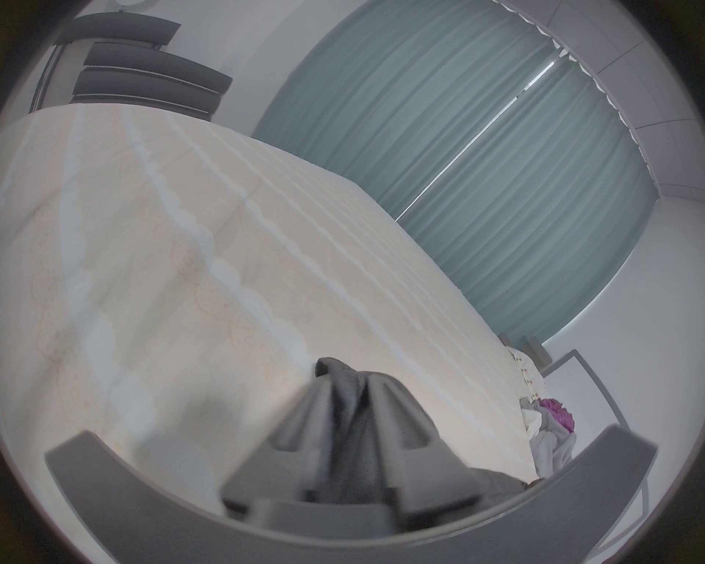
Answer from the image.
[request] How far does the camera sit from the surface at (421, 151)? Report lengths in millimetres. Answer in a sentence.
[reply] In this image, the depth of the surface at (421, 151) is roughly 1142 millimeters.
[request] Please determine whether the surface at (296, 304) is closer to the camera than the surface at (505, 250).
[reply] Yes.
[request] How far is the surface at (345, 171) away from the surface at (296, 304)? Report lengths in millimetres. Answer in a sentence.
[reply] The actual distance between the surface at (345, 171) and the surface at (296, 304) is close to 1511 millimeters.
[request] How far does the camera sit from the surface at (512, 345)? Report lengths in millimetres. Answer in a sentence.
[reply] Along the camera's viewing axis, the surface at (512, 345) is 1367 millimeters out.
